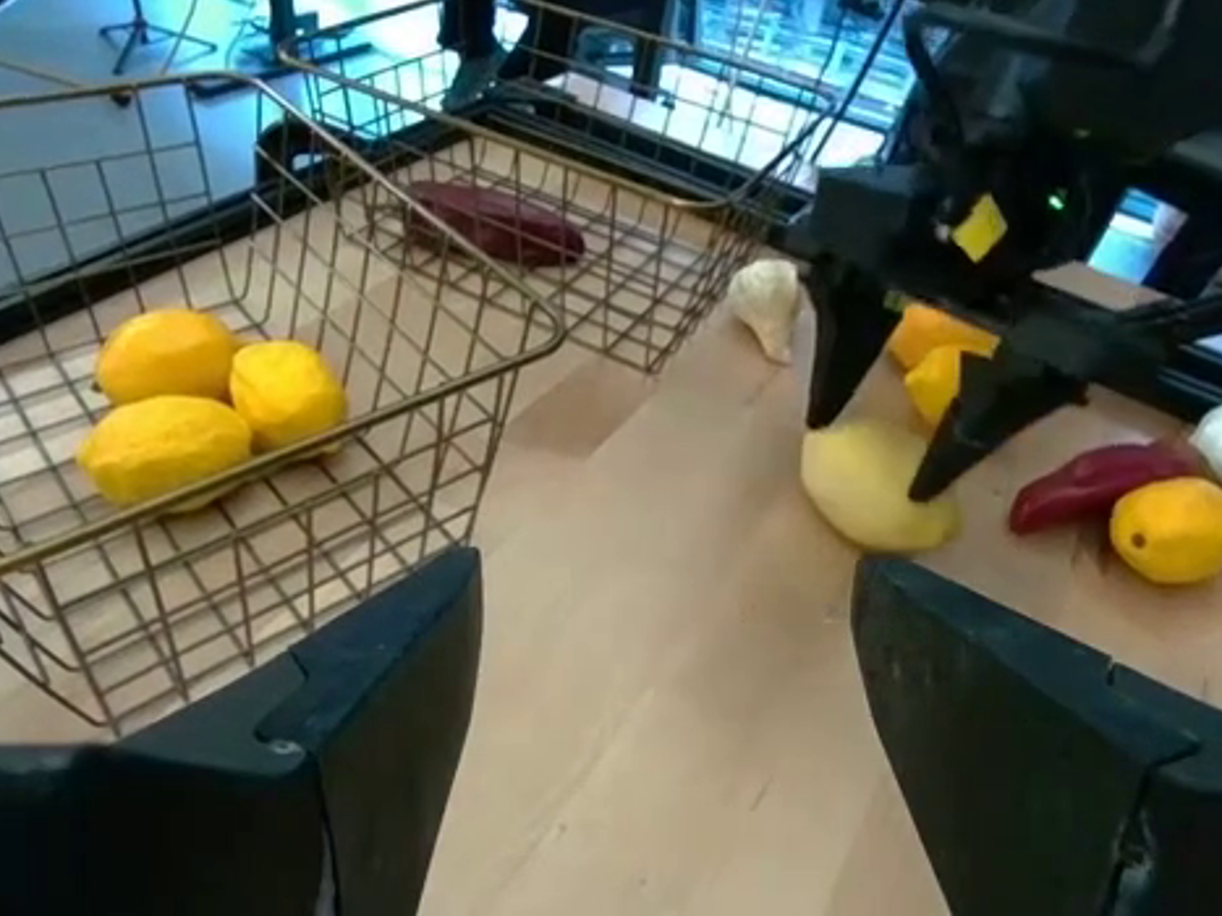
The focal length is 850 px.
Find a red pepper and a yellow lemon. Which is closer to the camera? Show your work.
Red pepper: pixel (1079, 488), depth ≈ 43.5 cm
Yellow lemon: pixel (289, 391), depth ≈ 38.9 cm
Comparison: 38.9 < 43.5
Answer: yellow lemon
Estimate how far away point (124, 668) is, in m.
0.325
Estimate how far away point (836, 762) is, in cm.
33.3
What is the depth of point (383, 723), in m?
0.072
